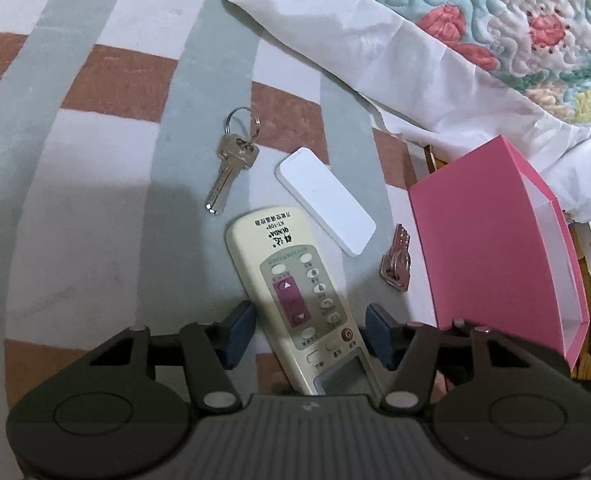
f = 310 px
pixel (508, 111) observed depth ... 12 in
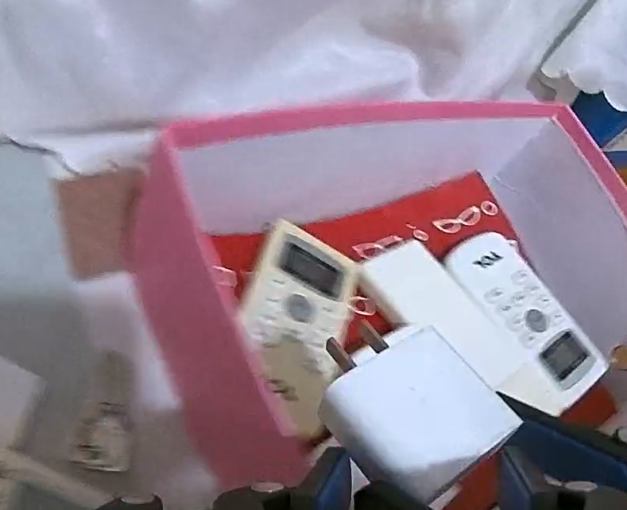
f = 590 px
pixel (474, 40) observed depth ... 15 in
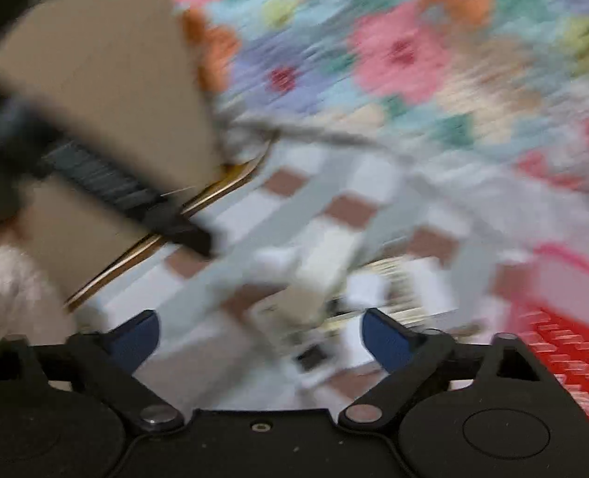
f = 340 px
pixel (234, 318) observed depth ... 16 in
